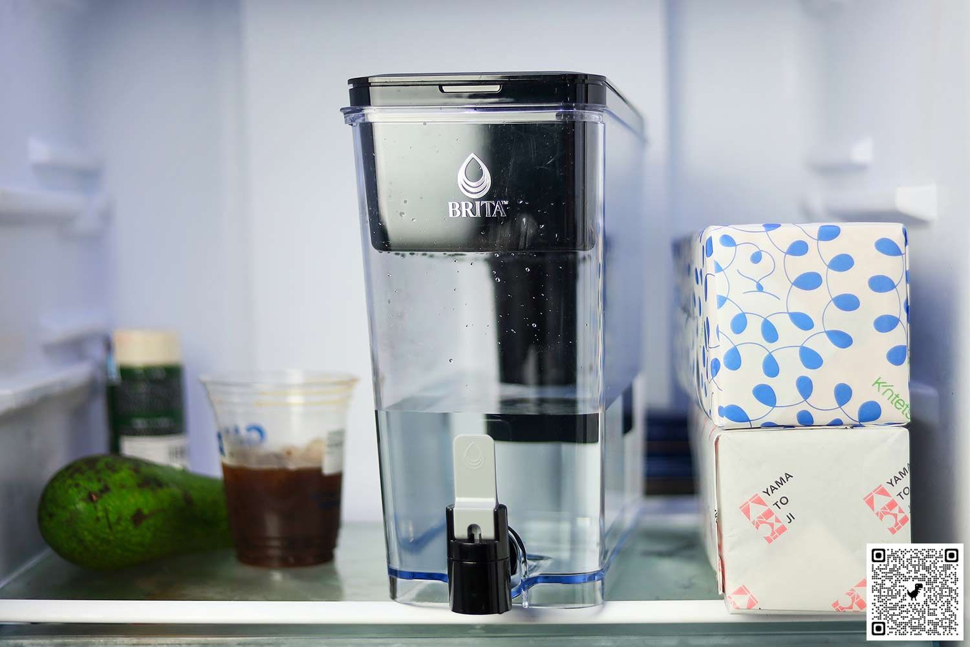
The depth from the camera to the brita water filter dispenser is 773 mm.
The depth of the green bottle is 933 mm.
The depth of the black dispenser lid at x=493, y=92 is 747 mm.
